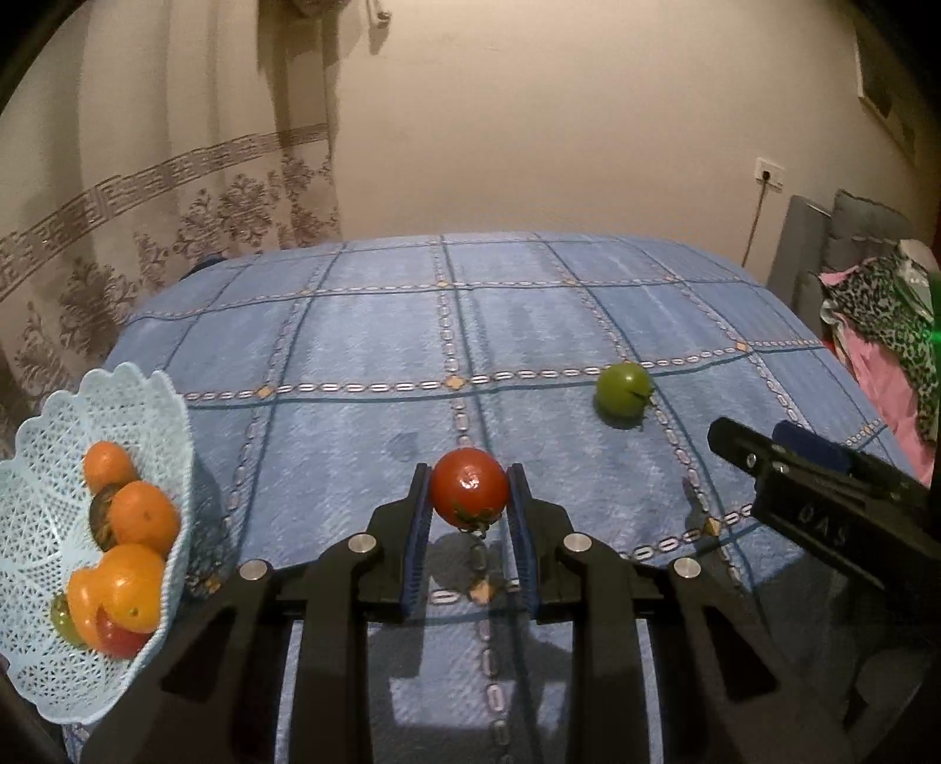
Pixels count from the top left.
Operator: Pushing the green tomato seen at column 625, row 388 rightward: does that bring it nearer the image centre?
Robot: no
Operator: After img = np.fliplr(img), which side of the green tomato seen at column 625, row 388 is the red tomato seen at column 469, row 486 on, left or right?
Robot: right
